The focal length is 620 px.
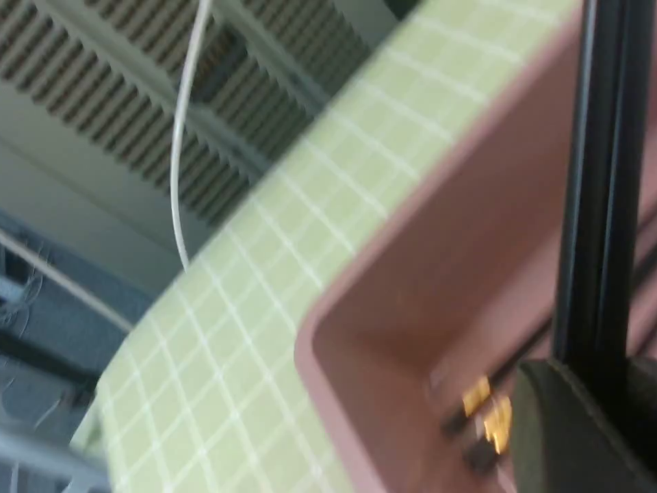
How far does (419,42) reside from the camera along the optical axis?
0.521 m

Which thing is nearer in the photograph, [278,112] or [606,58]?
[606,58]

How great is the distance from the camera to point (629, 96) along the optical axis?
9.5 cm

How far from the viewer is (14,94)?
2.241 feet

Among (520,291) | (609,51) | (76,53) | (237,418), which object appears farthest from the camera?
(76,53)

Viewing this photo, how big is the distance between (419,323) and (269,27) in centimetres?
55.7

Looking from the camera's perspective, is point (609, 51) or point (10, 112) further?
point (10, 112)

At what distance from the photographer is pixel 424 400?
1.155 feet

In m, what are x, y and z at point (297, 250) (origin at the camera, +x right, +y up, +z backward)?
(-0.025, -0.004, -0.500)

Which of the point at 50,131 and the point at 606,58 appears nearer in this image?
the point at 606,58

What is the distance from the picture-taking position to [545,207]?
342mm

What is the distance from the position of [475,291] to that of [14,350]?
95.5cm

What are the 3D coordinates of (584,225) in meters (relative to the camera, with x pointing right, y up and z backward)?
(0.041, 0.003, -0.100)

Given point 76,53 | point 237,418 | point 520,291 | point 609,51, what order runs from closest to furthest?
1. point 609,51
2. point 520,291
3. point 237,418
4. point 76,53

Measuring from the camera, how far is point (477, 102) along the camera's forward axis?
1.468 feet

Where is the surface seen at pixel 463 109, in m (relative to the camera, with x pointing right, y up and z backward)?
(0.099, 0.100, -0.453)

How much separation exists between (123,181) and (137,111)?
92 mm

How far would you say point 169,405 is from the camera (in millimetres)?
513

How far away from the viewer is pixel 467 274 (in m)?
0.341

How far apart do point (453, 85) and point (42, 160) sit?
1.650 feet

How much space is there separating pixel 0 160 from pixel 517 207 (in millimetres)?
613

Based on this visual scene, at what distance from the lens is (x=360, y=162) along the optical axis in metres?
0.500

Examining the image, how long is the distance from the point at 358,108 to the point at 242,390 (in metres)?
0.254
